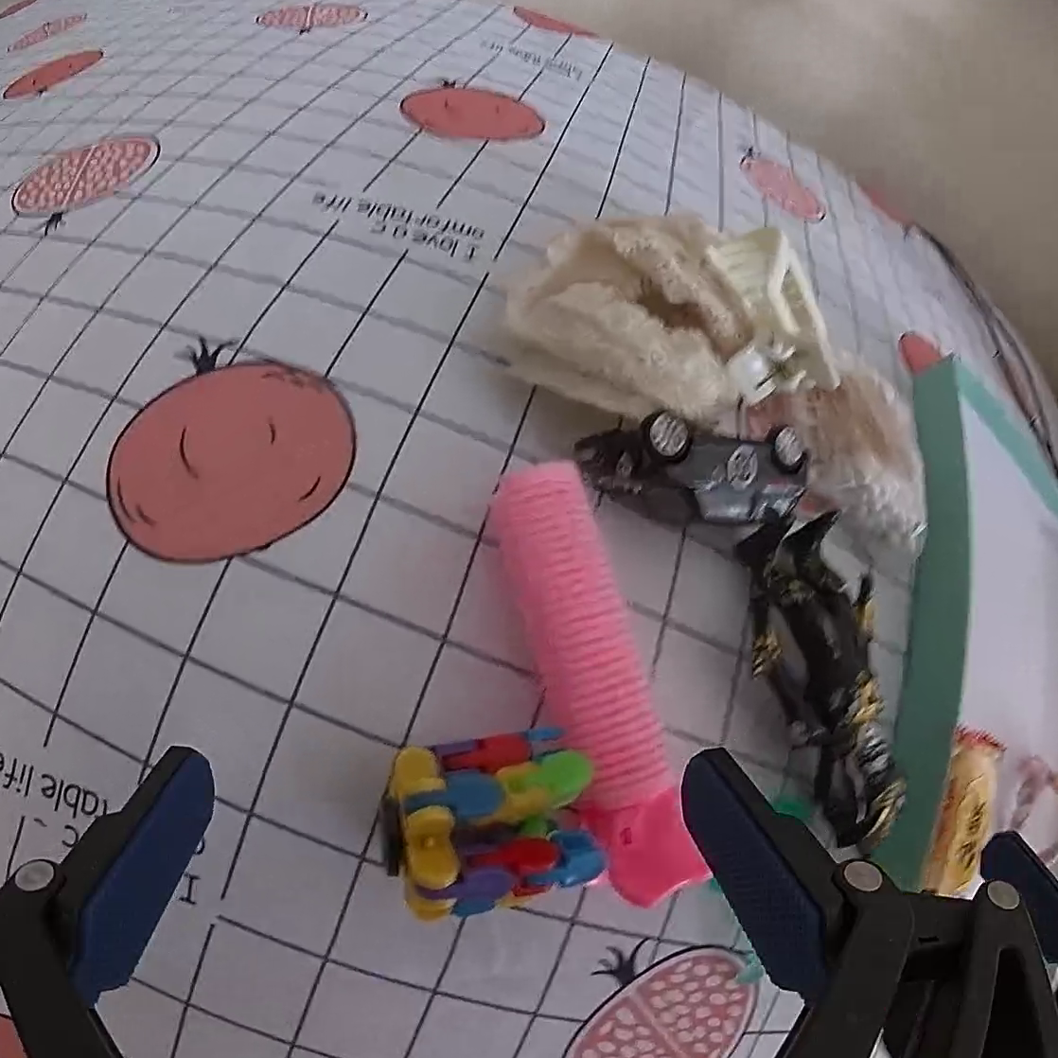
Give me the range from the camera to the pink hair roller. (in cm) Number only. -> 13.1
I want to know how far the multicoloured interlocking-block toy is from the camera. (in cm) Number only. -> 10.8
will need to grip the pink hair roller, how wide is it
(in cm) Number only. -> 2.4
Please compute the straight-line distance between the pink hair roller located at <565, 590> and the multicoloured interlocking-block toy located at <475, 838>. (in cm) Number only. -> 5.8
